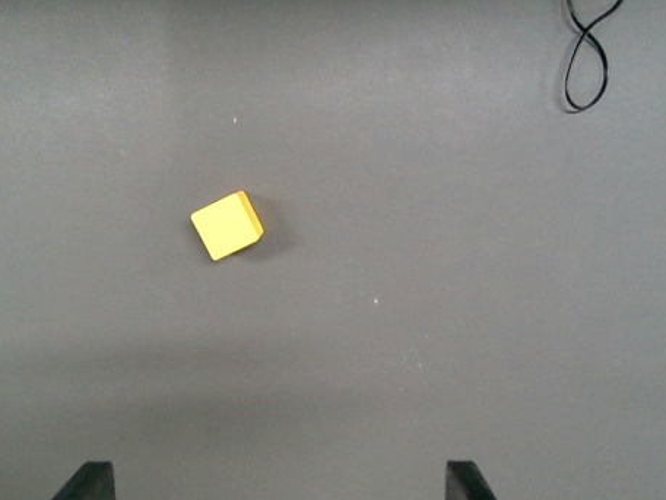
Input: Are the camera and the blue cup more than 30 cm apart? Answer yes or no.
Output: I can't tell, because I don't see any blue cup.
Input: How far apart, point to point, are the spot at pixel (x=501, y=307) and the spot at pixel (x=552, y=236)?
Output: 9.0 cm
Input: Distance, the spot at pixel (x=86, y=470) to the spot at pixel (x=62, y=160)?
Output: 51.1 cm
